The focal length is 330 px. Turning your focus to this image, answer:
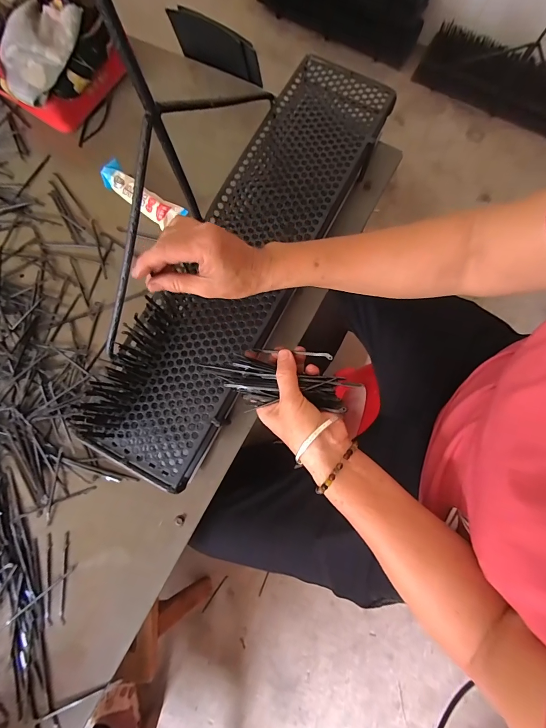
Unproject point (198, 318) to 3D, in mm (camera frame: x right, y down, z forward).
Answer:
(-92, -56, 408)

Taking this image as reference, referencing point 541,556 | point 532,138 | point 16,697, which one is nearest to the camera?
point 541,556

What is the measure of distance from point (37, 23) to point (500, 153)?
1.349 m

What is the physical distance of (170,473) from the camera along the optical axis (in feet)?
1.239

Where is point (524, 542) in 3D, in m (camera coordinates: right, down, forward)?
(0.166, 0.118, 0.218)

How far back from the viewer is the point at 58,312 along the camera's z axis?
1.614 ft

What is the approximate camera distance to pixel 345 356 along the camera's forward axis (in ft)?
3.295

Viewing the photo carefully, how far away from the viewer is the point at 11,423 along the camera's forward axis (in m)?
0.464

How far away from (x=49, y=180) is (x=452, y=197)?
1191 millimetres

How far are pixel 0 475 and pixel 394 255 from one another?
57.9 centimetres

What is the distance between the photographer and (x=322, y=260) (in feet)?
1.097

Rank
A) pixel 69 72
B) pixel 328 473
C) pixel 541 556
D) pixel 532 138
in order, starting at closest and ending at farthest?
1. pixel 541 556
2. pixel 328 473
3. pixel 69 72
4. pixel 532 138

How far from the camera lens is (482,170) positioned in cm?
115.5

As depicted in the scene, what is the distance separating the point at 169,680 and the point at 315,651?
39.6 centimetres

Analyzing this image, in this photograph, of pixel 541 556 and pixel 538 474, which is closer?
pixel 541 556

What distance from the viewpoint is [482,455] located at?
278mm

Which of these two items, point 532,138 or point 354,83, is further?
point 532,138

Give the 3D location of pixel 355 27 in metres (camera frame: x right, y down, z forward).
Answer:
(0.310, -1.268, 1.245)

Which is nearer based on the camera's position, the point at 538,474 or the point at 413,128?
the point at 538,474

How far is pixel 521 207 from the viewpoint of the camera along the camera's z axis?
0.288 metres

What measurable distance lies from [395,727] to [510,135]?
1.874m

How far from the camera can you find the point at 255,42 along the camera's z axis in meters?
1.273

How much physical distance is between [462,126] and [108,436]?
1540mm
